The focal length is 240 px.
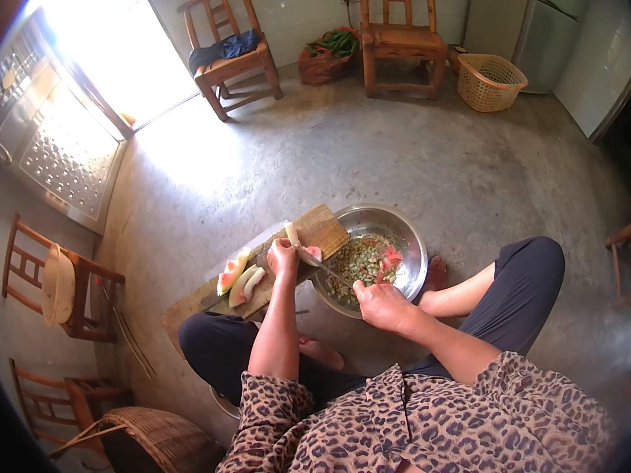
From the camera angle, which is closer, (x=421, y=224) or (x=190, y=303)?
(x=190, y=303)

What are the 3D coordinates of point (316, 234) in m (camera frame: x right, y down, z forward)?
(0.003, -0.004, 0.623)

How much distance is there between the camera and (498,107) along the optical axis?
86.1 centimetres

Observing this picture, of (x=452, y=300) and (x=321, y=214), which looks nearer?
(x=452, y=300)

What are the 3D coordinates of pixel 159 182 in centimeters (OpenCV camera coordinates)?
(-87.6, -28.3, 113.0)

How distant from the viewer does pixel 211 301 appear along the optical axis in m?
0.62

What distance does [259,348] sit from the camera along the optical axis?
0.37m

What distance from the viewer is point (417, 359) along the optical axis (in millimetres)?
653

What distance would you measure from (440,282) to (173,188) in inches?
49.54

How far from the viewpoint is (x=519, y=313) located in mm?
295

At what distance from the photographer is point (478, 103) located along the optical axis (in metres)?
0.88

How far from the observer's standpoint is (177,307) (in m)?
0.63

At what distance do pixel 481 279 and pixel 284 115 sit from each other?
1105 millimetres

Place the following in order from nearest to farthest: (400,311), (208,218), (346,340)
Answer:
(400,311)
(346,340)
(208,218)

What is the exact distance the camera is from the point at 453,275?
2.370ft

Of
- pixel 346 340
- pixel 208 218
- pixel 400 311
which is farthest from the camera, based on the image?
pixel 208 218

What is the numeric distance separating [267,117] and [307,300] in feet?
2.96

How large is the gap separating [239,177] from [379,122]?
0.68m

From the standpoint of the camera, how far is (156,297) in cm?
88.8

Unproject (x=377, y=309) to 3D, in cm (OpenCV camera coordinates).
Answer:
(10.0, 12.2, 38.3)

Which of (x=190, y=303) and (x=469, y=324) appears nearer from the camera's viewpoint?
(x=469, y=324)

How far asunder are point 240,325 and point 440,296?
18.81 inches

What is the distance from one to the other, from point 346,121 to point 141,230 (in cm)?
116.4
